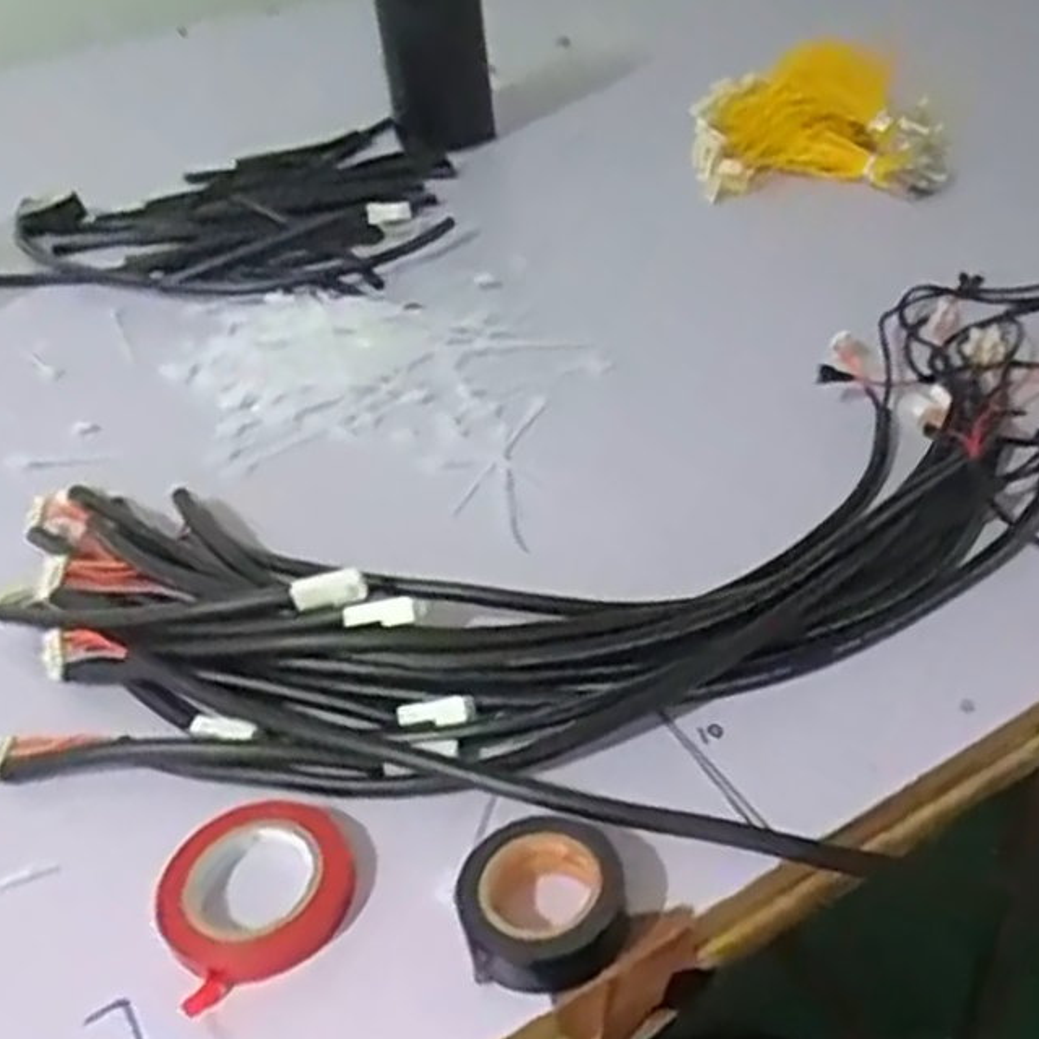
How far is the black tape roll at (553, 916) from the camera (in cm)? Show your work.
Opposite edges: (542, 815), (542, 994)
Real size ≈ 5.5 cm
Size in pixels = 994 - 815 = 179 px
Focal length ≈ 1100 px
Depth = focal length * real size / size in pixels = 1100 * 5.5 / 179 = 33.8 cm
